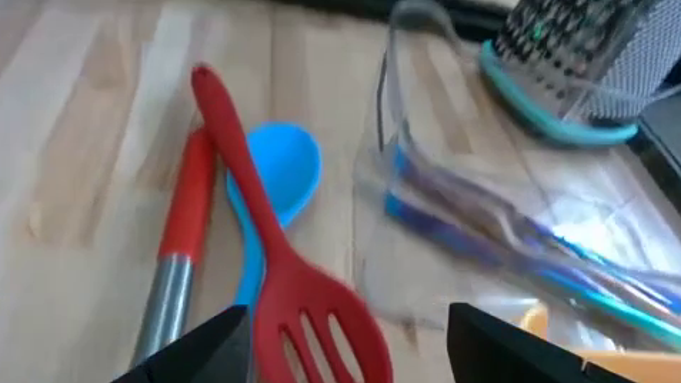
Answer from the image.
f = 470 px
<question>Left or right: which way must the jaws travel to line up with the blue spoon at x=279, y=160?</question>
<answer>left</answer>
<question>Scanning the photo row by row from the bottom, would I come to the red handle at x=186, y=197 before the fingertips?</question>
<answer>no</answer>
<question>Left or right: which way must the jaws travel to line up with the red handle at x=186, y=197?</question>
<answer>left</answer>
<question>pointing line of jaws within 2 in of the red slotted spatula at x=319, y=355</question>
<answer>no</answer>
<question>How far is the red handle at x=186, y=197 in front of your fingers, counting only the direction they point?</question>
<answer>approximately 15.6 cm</answer>
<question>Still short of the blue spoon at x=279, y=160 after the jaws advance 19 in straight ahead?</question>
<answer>no</answer>
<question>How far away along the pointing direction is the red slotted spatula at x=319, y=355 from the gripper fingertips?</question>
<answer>approximately 9.4 cm</answer>
